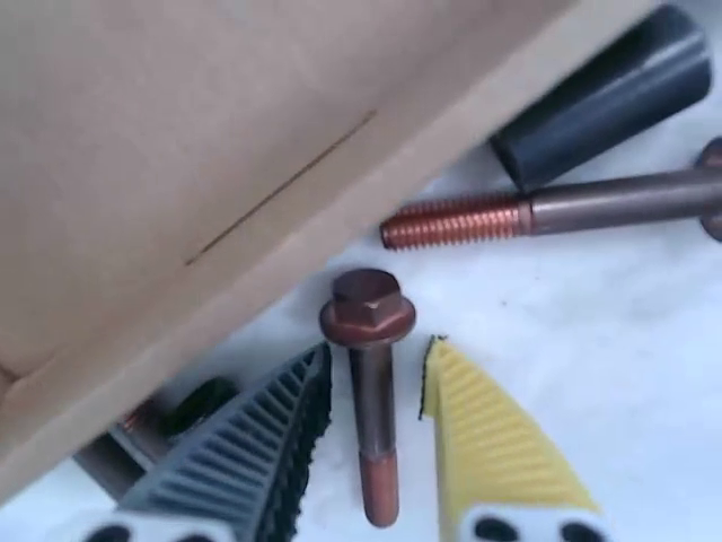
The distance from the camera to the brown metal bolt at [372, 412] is 12 centimetres.
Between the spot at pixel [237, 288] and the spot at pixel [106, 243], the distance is 6 centimetres.
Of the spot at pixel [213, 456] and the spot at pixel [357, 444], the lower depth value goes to the spot at pixel [213, 456].
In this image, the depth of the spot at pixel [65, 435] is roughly 8 centimetres.
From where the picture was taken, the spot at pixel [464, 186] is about 12 centimetres away.
